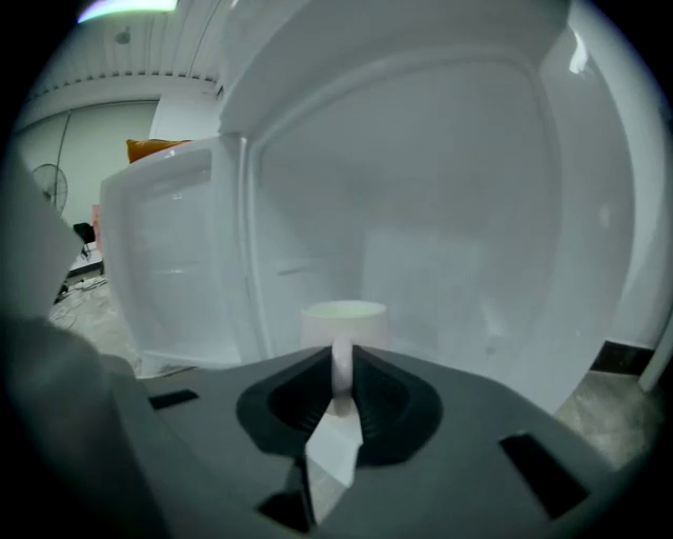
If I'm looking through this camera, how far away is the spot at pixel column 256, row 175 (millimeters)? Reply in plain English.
149 millimetres.
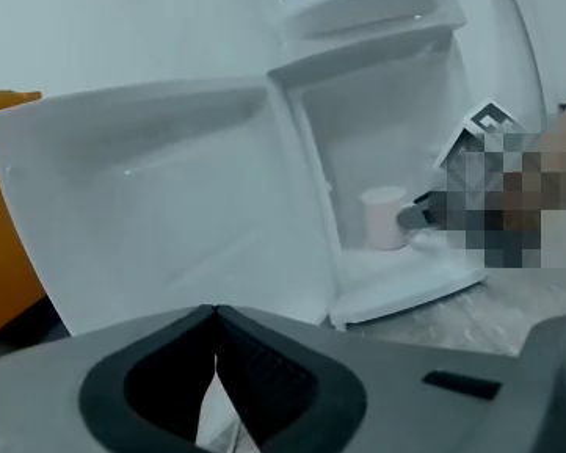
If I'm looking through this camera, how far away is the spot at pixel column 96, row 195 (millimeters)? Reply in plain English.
129 millimetres.
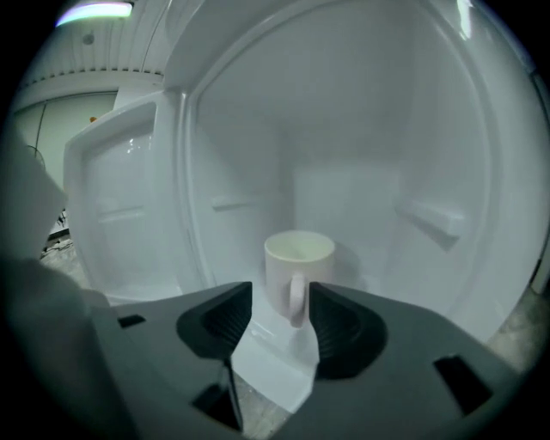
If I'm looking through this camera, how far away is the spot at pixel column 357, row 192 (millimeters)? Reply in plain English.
170 millimetres.
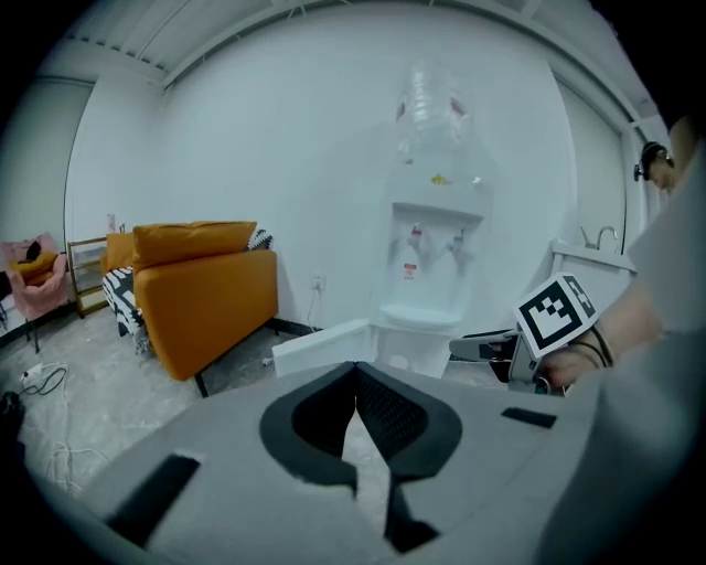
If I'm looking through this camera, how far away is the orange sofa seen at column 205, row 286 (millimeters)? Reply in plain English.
479 millimetres.
